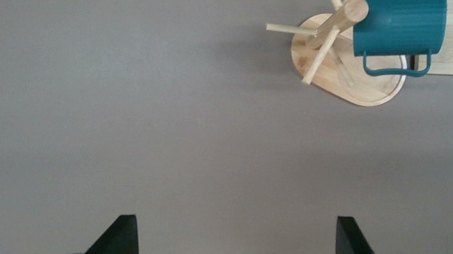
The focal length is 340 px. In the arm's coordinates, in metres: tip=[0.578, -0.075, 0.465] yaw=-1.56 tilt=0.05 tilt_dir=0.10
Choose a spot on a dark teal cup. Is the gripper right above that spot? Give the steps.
Dark teal cup: pixel (404, 23)
Going straight down, the gripper lands at: (254, 133)
Error right in the picture ~ 0.175 m
Error up in the picture ~ 0.148 m
Picture right, in the arm's axes = (cos(yaw), sin(yaw)) = (cos(-1.56), sin(-1.56)) = (0.011, -1.000)
Picture up, in the arm's axes = (-sin(yaw), cos(yaw)) = (1.000, 0.011)
Move = error right * picture right + error up * picture up = 0.175 * (0.011, -1.000) + 0.148 * (1.000, 0.011) = (0.150, -0.173) m
Target = tip + move = (0.578, -0.075) + (0.150, -0.173) = (0.728, -0.248) m
Length of the move = sqrt(0.150**2 + (-0.173)**2) = 0.229 m
Lined up (within 0.02 m)? 0.229 >= 0.02, so no
